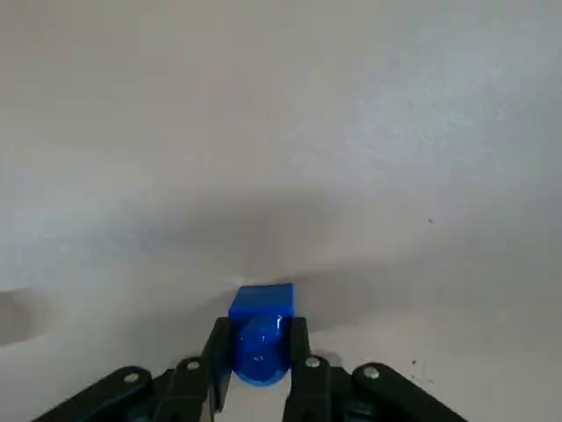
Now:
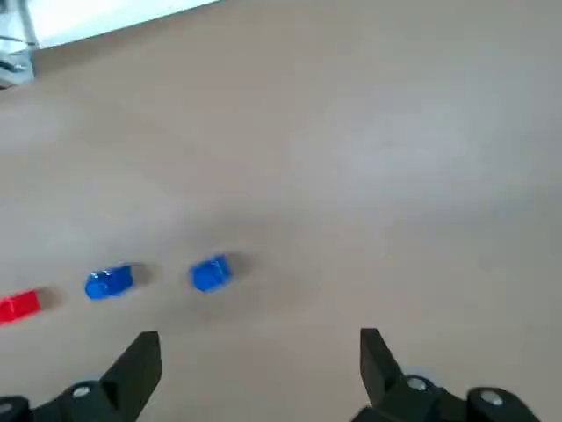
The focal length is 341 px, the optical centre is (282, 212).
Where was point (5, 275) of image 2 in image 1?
out of view
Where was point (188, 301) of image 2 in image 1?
hidden
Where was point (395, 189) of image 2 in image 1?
out of view
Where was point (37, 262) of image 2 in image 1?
out of view
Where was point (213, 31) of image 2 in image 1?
out of view
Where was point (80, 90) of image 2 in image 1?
out of view
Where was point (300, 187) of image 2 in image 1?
[372, 120]
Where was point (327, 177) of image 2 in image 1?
[433, 93]
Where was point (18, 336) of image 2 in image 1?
out of view
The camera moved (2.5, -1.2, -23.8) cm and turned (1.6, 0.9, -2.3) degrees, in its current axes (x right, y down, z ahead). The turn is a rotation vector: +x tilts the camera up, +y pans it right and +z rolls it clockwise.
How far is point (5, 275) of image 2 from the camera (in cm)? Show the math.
Same point in image 1: out of view, so can't triangulate
Estimated depth ≈ 44.3 cm
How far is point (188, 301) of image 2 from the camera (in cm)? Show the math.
Same point in image 1: hidden, so can't triangulate
Estimated depth ≈ 43.6 cm
